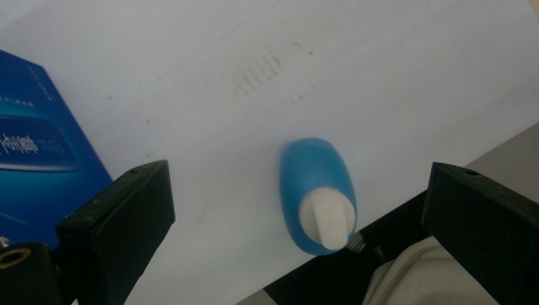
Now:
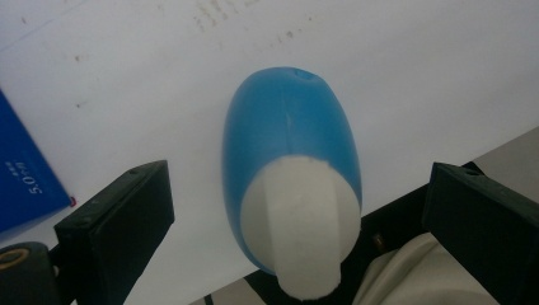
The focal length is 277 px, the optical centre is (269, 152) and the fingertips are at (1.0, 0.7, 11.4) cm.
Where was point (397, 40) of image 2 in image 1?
[379, 92]
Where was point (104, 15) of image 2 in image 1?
[167, 91]
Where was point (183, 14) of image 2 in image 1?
[224, 87]
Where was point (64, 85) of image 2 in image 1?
[137, 141]
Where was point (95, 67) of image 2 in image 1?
[160, 127]
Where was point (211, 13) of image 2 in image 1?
[243, 85]
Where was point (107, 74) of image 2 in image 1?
[168, 131]
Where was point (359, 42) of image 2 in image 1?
[350, 97]
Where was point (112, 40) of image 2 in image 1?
[172, 107]
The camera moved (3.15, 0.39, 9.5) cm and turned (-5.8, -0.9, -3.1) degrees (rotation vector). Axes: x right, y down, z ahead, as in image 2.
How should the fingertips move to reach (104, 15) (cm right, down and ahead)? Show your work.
Match in image 1: (167, 91)
Lens distortion: small
Without the rotation = (167, 91) rotated by (5.8, 0.9, 3.1) degrees = (173, 56)
Shift in x = 173 - 104 = 69 px
Pixels from centre = 173 - 269 = -96 px
Depth = (focal length * move right - pixels from centre * move ahead) / shift = (277 * 3.15 - (-96) * 9.5) / 69 = (872.55 - (-912)) / 69 = 1784.55 / 69 = 25.9 cm
Right of the camera ≈ -15.7 cm
Down from the camera ≈ -12.9 cm
Offset = (right, down, depth) - fingertips = (-15.7, -12.9, 25.9) - (1.0, 0.7, 11.4) = (-16.7, -13.6, 14.5) cm
Between the fingers? no
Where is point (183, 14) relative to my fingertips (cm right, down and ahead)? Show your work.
Match in image 1: (224, 87)
Lens distortion: small
Without the rotation = (224, 87) rotated by (5.8, 0.9, 3.1) degrees = (232, 54)
Shift in x = 232 - 183 = 49 px
Pixels from centre = 232 - 269 = -37 px
Depth = (focal length * move right - pixels from centre * move ahead) / shift = (277 * 3.15 - (-37) * 9.5) / 49 = (872.55 - (-351.5)) / 49 = 1224.05 / 49 = 25.0 cm
Right of the camera ≈ -7.8 cm
Down from the camera ≈ -12.7 cm
Offset = (right, down, depth) - fingertips = (-7.8, -12.7, 25.0) - (1.0, 0.7, 11.4) = (-8.8, -13.4, 13.6) cm
Between the fingers? no
